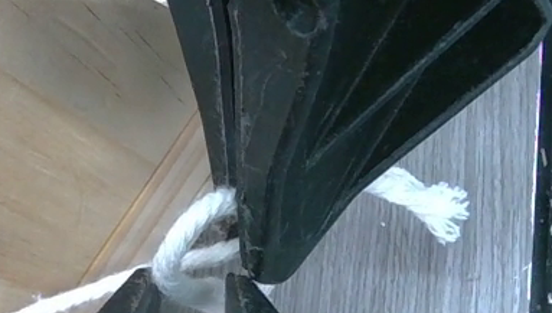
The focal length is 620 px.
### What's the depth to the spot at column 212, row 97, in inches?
Around 4.6in.

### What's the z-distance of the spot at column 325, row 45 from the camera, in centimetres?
It's 8.9cm away.

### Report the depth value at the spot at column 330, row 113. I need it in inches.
I'd estimate 4.6in.

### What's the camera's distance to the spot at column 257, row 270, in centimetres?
Roughly 13.9cm.

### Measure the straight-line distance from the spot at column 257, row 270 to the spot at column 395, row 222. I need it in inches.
It's about 5.6in.

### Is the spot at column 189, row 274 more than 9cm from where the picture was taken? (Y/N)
Y

